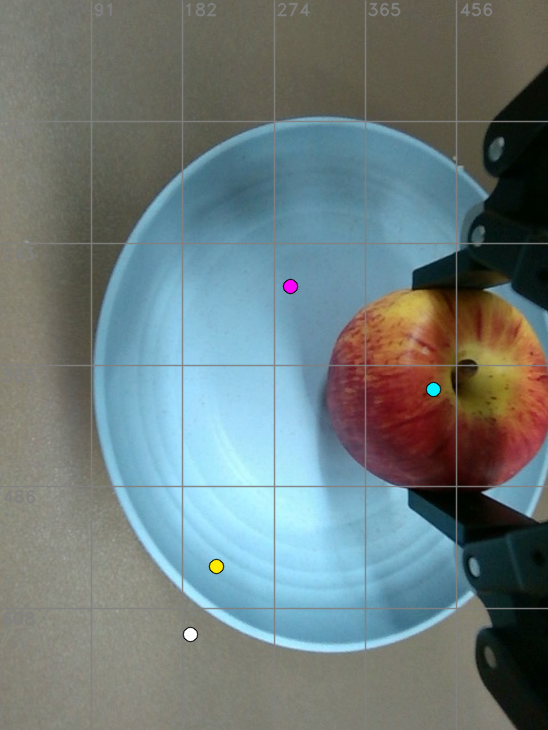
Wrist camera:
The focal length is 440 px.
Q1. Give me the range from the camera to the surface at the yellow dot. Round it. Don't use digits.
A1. Six inches.

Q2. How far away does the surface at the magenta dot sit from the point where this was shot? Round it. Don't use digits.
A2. Seven inches.

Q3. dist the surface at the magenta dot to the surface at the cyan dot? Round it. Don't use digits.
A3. Three inches.

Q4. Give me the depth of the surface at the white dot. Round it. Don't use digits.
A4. Six inches.

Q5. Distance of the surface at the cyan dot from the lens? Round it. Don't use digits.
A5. Five inches.

